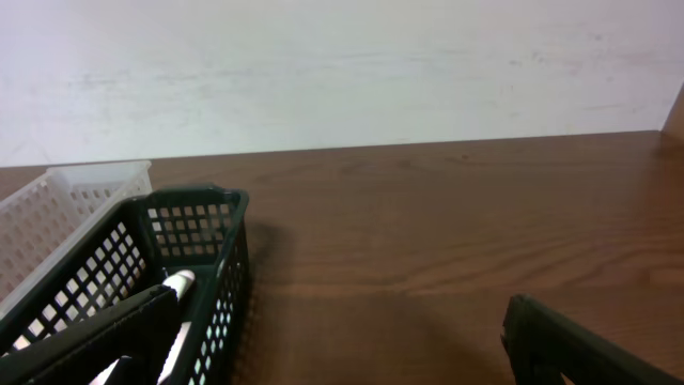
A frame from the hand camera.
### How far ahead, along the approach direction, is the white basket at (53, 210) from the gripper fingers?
About 0.265 metres.

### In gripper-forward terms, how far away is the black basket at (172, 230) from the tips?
0.225 metres in the pointing direction.

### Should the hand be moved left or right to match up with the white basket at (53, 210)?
I'd say left.

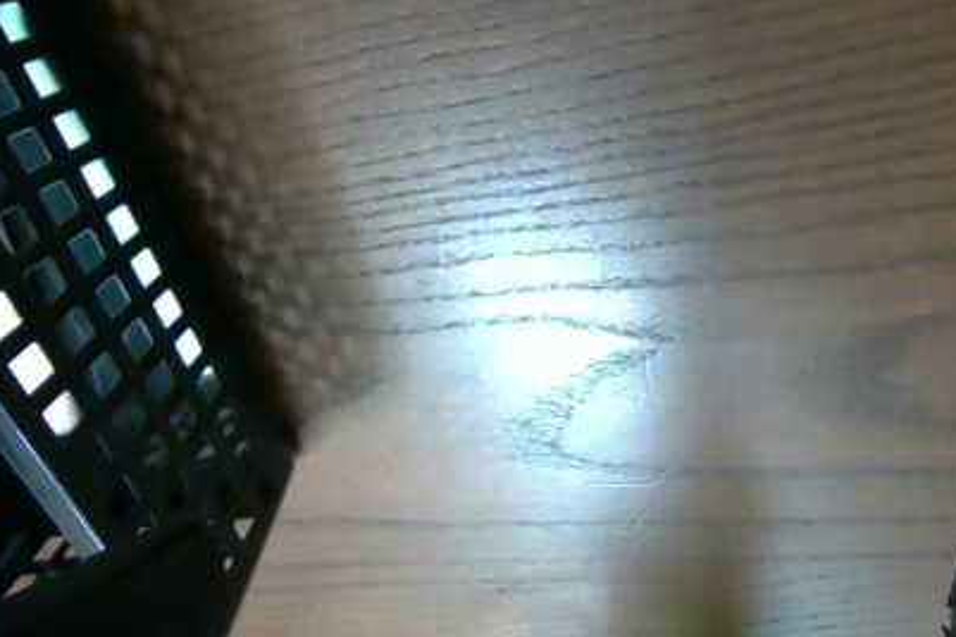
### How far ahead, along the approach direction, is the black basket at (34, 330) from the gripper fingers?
About 0.067 metres.

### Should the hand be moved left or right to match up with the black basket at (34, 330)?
I'd say left.

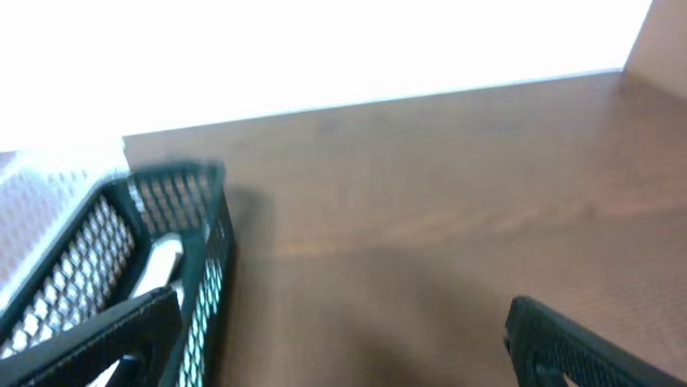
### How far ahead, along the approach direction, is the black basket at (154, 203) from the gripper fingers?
About 0.249 metres.

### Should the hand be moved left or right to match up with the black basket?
I'd say left.

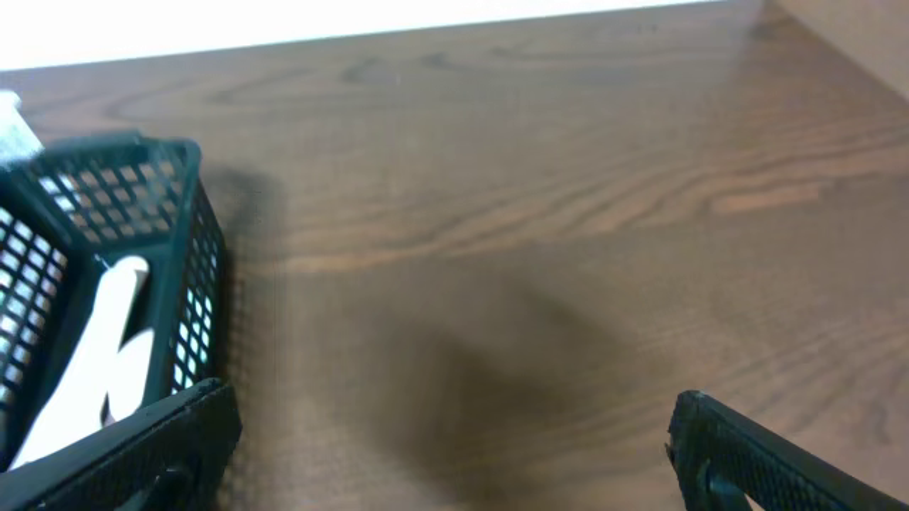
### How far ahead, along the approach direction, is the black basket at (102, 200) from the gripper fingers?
About 0.222 metres.

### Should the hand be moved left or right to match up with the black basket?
I'd say left.

